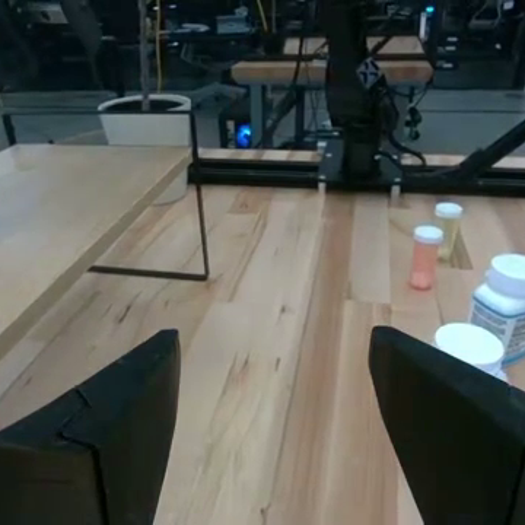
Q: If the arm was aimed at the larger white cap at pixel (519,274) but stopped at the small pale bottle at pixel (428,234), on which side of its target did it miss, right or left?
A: left
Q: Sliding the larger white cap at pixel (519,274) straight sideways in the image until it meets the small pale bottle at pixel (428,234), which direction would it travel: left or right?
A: left
